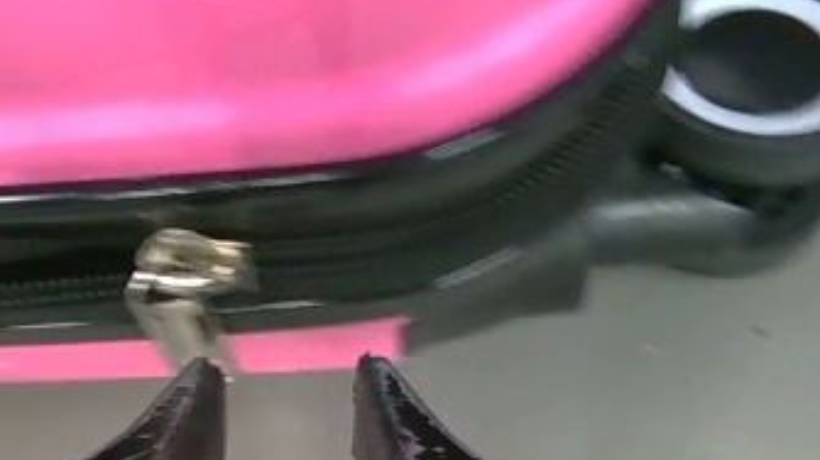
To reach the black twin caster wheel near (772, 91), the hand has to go right.
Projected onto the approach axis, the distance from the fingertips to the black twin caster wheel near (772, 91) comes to seven centimetres.
